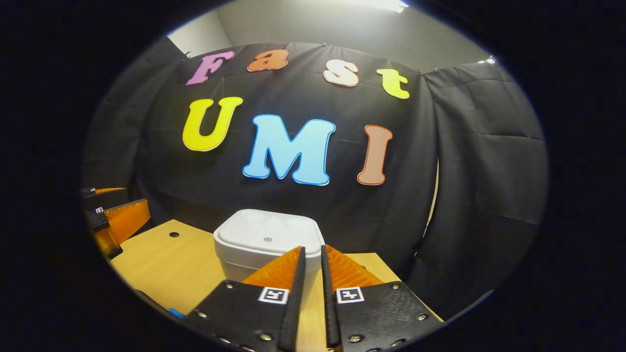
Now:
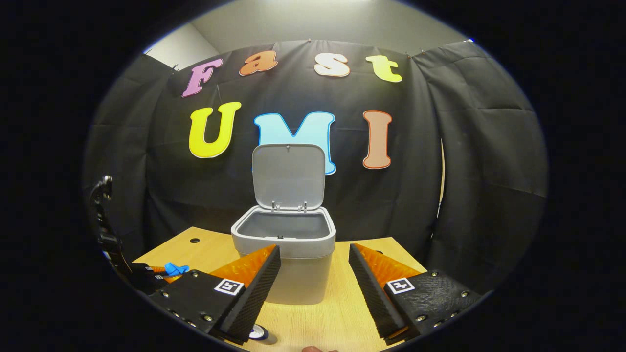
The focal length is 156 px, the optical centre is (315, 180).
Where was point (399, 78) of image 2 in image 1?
[406, 95]
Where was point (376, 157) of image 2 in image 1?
[371, 173]
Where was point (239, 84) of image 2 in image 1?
[245, 80]
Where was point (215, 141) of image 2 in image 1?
[210, 135]
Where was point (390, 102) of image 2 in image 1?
[393, 118]
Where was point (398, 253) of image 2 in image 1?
[380, 269]
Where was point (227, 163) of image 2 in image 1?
[218, 158]
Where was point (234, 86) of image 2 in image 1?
[240, 81]
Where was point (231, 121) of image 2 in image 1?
[229, 116]
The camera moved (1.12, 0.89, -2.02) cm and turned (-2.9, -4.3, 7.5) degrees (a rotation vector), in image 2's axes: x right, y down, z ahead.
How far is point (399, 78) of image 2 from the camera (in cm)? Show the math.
Same point in image 1: (406, 95)
Lens distortion: too large to triangulate
Depth ≈ 58.1 cm
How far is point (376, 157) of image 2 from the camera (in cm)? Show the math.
Same point in image 1: (371, 173)
Lens distortion: small
With the camera's turn undone = (371, 173) rotated by (2.9, 4.3, -7.5) degrees = (383, 156)
Parallax in x = 383 − 376 = 7 px, too small to triangulate
Depth ≈ 64.9 cm
